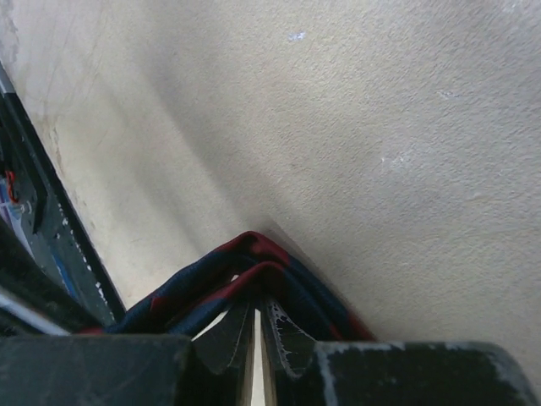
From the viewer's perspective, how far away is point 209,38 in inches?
6.11

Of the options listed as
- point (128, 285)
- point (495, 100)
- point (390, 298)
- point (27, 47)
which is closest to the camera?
point (495, 100)

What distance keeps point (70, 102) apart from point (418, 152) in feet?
0.862

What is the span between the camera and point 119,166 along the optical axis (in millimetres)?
237

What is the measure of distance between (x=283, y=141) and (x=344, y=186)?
1.18 inches

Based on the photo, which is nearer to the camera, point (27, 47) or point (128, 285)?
point (128, 285)

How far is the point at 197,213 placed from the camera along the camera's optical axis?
187mm

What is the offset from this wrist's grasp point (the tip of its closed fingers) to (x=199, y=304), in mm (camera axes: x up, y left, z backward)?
(2, 19, 16)

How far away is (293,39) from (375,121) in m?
0.042

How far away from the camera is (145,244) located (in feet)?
0.767

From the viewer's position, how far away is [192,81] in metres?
0.169

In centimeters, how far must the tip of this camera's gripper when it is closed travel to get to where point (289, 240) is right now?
2.7

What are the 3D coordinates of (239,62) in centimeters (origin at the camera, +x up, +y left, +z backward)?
(5.6, 1.2, -14.6)

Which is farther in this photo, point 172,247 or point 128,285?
point 128,285

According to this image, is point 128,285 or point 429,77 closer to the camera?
point 429,77

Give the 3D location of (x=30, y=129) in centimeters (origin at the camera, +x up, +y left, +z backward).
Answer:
(7.5, 24.6, -36.6)

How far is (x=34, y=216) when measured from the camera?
359 mm

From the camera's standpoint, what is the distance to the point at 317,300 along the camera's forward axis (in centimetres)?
13.5

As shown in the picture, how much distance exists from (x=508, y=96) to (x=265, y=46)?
8.2 cm

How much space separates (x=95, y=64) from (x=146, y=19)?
70 millimetres

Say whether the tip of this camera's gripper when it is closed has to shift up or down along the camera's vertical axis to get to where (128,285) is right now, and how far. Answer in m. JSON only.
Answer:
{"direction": "down", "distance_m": 0.023}

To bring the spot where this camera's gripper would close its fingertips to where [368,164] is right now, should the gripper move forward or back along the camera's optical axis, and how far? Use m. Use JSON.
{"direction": "back", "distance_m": 0.029}

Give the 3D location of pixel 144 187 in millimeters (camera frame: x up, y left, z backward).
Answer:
(9, 76, -220)

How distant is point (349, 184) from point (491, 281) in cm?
4.9

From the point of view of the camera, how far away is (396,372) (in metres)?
0.034

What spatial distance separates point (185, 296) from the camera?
0.129 meters

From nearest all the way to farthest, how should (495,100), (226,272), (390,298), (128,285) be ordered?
(495,100) < (390,298) < (226,272) < (128,285)
